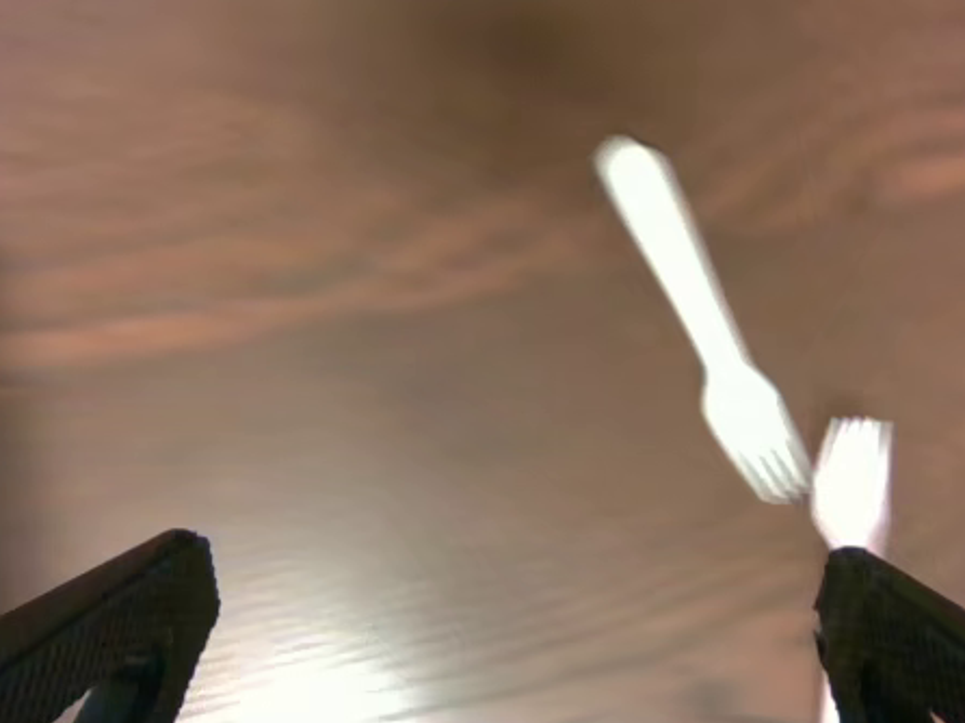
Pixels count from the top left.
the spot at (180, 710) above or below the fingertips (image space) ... below
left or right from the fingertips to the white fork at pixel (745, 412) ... right
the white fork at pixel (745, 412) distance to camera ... 0.297 metres
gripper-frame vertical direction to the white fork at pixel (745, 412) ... down
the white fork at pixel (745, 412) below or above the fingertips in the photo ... above
